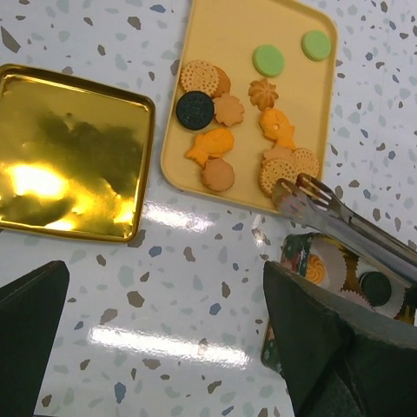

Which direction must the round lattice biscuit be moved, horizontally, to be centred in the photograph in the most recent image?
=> left
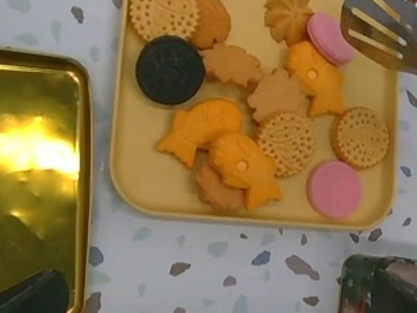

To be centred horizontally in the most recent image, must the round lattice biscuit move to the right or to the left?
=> left
